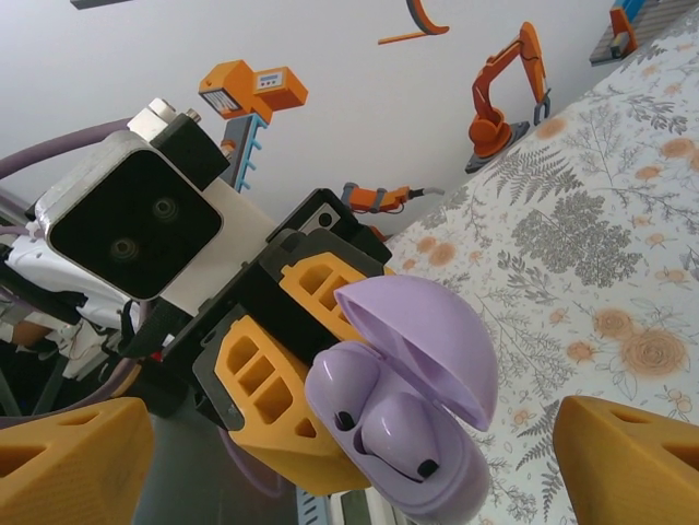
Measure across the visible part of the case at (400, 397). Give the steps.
Physical size ~ 4.6 cm
Opposite edges: (390, 502), (412, 276)
Apparent size = sqrt((412 - 390)**2 + (502 - 276)**2) = 227 px
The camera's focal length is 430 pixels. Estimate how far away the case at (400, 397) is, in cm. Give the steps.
Distance = focal length * physical size / apparent size = 430 * 4.6 / 227 = 8.7 cm
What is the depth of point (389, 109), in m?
0.66
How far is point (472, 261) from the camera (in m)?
0.55
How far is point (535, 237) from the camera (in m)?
0.51
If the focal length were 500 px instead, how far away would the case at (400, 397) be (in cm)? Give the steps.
Distance = focal length * physical size / apparent size = 500 * 4.6 / 227 = 10.1 cm
